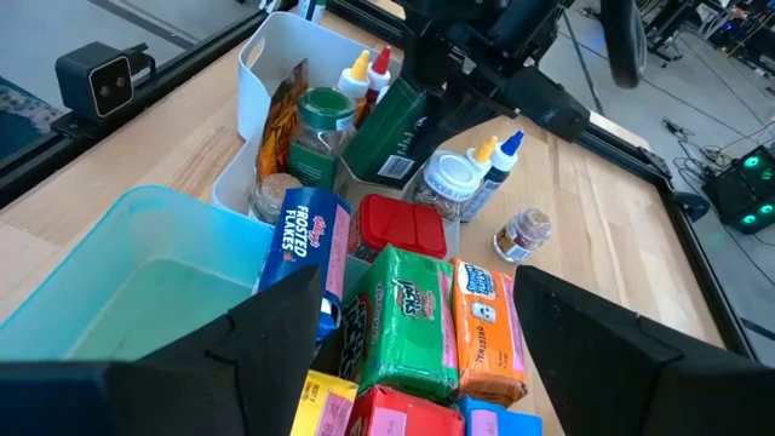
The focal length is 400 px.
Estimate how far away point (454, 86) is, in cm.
26.3
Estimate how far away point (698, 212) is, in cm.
67.8
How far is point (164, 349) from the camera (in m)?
0.062
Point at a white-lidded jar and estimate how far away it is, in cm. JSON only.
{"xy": [448, 181], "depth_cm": 30.2}
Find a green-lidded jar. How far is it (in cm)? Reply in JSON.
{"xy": [327, 107], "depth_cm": 29.4}
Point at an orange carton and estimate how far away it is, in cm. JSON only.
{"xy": [491, 359], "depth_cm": 18.7}
